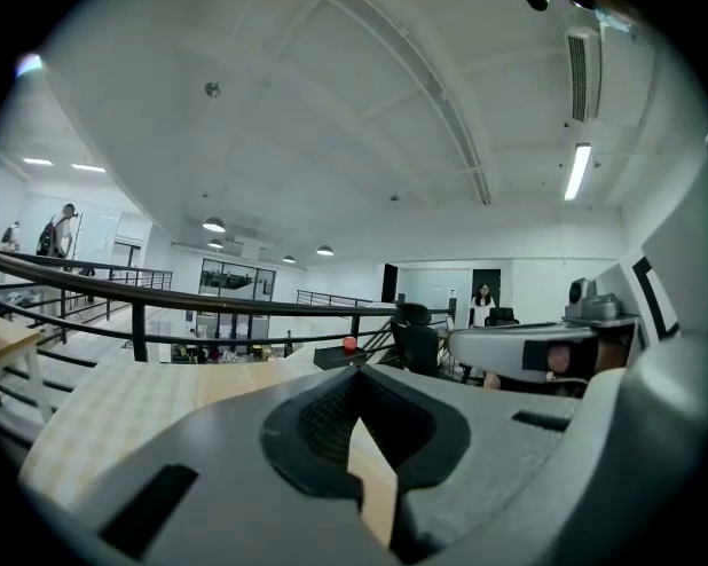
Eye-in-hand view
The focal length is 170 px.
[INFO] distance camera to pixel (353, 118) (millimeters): 1992
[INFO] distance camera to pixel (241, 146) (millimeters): 2403
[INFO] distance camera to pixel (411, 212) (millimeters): 4377
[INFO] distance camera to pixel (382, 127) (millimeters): 2114
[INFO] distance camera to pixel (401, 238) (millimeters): 4550
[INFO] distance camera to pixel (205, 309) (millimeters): 714
